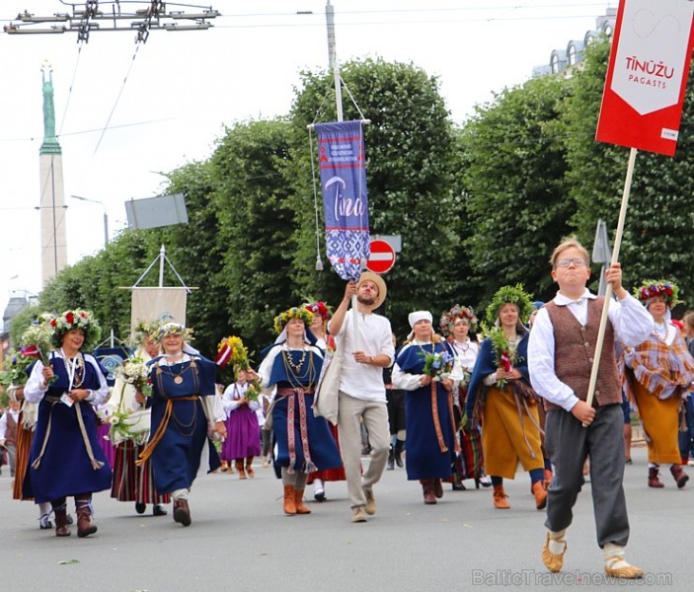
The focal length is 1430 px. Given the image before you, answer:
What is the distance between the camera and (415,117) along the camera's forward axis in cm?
3406

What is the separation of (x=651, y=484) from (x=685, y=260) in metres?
14.8

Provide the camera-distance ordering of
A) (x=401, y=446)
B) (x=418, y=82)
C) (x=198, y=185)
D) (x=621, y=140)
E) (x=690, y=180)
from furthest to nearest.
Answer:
1. (x=198, y=185)
2. (x=418, y=82)
3. (x=690, y=180)
4. (x=401, y=446)
5. (x=621, y=140)

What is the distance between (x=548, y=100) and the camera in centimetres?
3525

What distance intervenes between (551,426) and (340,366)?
15.0 feet

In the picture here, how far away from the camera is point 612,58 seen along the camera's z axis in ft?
27.6

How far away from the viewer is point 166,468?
506 inches

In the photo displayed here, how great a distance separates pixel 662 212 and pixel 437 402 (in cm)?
1611

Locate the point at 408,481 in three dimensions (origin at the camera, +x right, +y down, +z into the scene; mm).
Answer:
(744, 2261, 17328)

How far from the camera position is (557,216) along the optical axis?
109 feet

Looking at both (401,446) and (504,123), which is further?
(504,123)

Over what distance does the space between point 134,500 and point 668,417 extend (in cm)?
536

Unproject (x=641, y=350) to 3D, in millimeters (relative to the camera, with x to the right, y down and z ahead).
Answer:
(3013, 561, 14609)

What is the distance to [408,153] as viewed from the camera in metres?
33.8

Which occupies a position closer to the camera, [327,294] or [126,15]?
[126,15]

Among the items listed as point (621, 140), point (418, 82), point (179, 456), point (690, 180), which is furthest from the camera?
point (418, 82)

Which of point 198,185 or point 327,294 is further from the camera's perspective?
point 198,185

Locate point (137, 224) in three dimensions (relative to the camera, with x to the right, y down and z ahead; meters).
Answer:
(-4.58, -1.57, 31.22)

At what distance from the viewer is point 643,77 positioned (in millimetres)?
8461

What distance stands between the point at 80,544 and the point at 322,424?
119 inches

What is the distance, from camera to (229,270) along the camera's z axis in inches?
1678

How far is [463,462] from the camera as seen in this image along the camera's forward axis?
48.8 ft

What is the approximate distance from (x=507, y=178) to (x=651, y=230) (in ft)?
19.1
